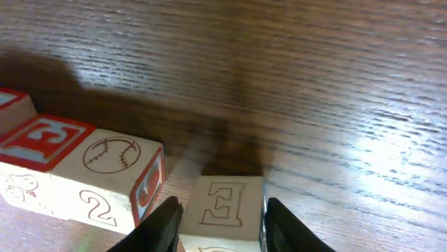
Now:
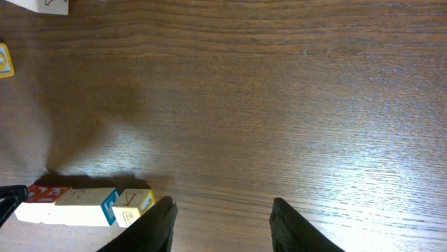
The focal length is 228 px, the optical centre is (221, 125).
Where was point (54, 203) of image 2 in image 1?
[3, 162]
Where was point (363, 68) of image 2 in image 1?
out of view
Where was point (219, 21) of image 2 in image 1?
out of view
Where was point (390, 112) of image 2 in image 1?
out of view
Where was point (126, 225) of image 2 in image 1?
[222, 248]
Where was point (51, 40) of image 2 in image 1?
out of view
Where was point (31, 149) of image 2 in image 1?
out of view
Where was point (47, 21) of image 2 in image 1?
out of view
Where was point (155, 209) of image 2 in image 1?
on the gripper
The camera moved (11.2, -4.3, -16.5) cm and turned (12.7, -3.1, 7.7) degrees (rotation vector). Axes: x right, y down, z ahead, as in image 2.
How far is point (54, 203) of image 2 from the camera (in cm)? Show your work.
In image 1: (3, 162)
Lens distortion: small
Corrected for the turn = (3, 162) rotated by (-12.7, 3.1, -7.7) degrees = (21, 243)
Disparity in y = 243 - 203 = 40 px
Pixels from centre = 243 - 125 = 118 px
Depth = (focal length × move down - pixels from centre × move ahead) / disparity = (228 × (-4.3) - 118 × (-16.5)) / 40 = (-980.4 - (-1947)) / 40 = 966.6 / 40 = 24.2 cm
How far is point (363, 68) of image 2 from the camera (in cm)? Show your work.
In image 1: out of view, so can't triangulate
Estimated depth ≈ 16.7 cm
